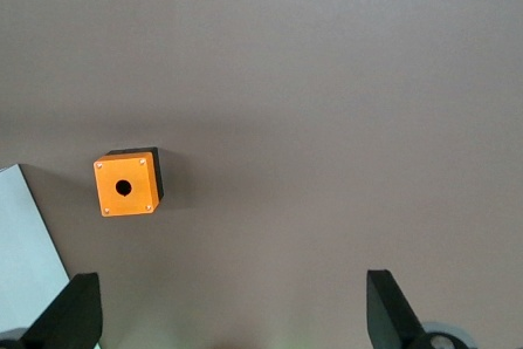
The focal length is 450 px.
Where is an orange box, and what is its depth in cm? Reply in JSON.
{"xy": [126, 173], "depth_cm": 60.1}
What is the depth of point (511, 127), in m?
0.638
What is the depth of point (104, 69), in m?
0.641
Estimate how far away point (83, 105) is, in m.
0.650
